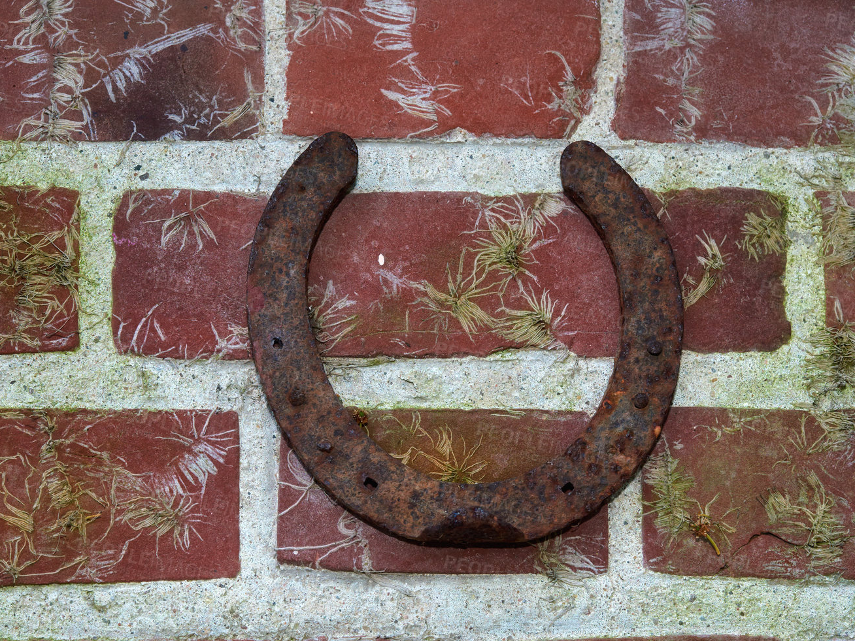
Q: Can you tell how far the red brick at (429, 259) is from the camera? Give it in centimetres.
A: Roughly 39.0 centimetres from the viewpoint.
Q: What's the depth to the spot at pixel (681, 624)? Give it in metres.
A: Looks like 0.381 metres.
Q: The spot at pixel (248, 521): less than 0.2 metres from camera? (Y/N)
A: N
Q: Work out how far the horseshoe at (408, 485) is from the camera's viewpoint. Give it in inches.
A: It's 14.7 inches away.
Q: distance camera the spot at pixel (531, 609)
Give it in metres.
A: Its depth is about 0.379 metres.
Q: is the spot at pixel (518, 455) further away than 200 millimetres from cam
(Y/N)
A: Y
